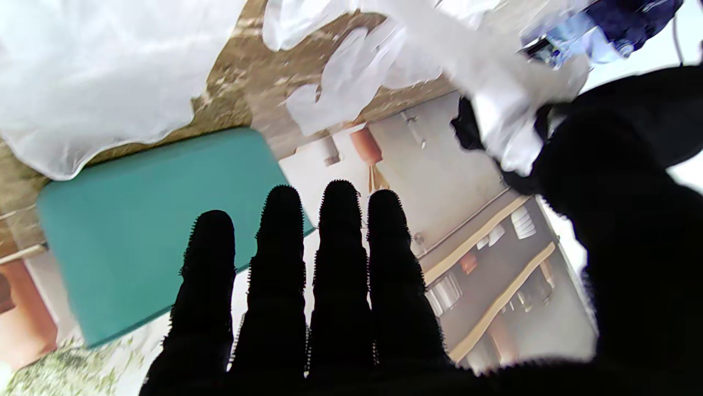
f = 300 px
Question: Report the point-to-point distance between the spot at pixel 51,371 and the spot at pixel 93,94. I need it in centimetres.
Answer: 53.9 centimeters

Question: Report the point-to-point distance between the spot at pixel 155,353 and the spot at pixel 390,47. I need it in centimetres.
Answer: 62.9 centimeters

Question: Report the point-to-point distance between the spot at pixel 62,264 and the spot at pixel 16,149. I need it in centimetres.
Answer: 12.6 centimeters

Question: How much more depth does the spot at pixel 155,353 have than the spot at pixel 93,94 in centimetres?
Answer: 35.7 centimeters

Question: Out of the spot at pixel 62,264 and the spot at pixel 390,47, which one is the farther away?
Answer: the spot at pixel 390,47

